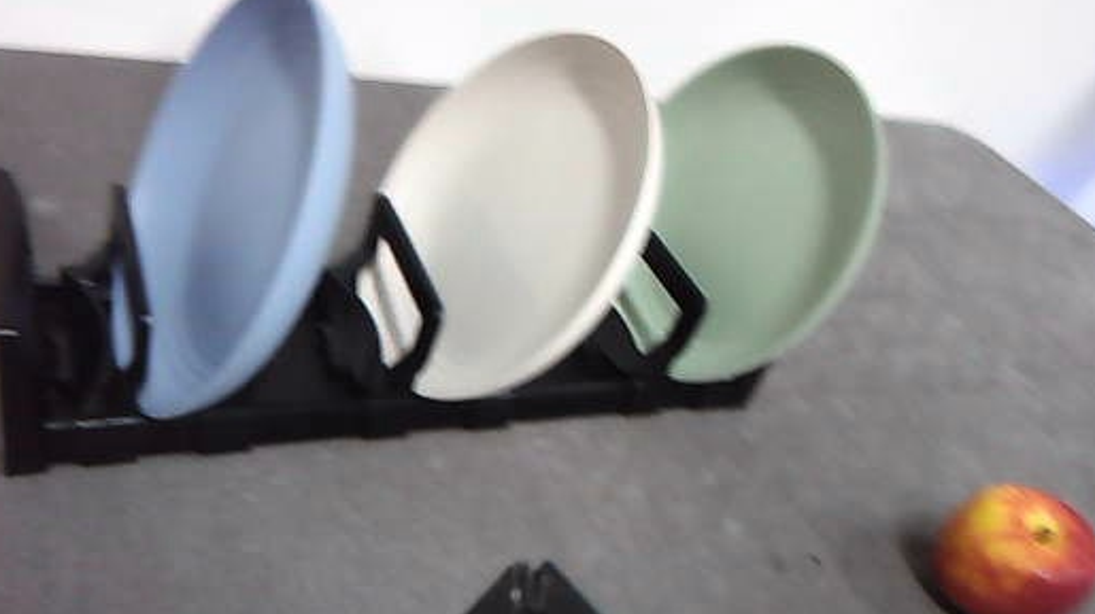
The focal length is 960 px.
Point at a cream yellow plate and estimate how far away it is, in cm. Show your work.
Position in the image: (526, 209)
Endpoints: (401, 370), (629, 57)
Apparent size = √((629 − 401)² + (370 − 57)²) = 387 px
Actual size ≈ 18.9 cm
Depth = focal length × actual size ÷ apparent size = 960 × 18.9 ÷ 387 = 46.9 cm
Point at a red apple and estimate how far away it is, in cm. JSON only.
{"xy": [1019, 555], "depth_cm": 47.6}
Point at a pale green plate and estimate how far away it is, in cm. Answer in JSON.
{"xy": [770, 207], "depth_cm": 56.2}
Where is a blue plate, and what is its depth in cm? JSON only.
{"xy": [241, 188], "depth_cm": 45.6}
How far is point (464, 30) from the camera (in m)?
0.816
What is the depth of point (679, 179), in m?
0.609
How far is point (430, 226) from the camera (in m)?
0.550
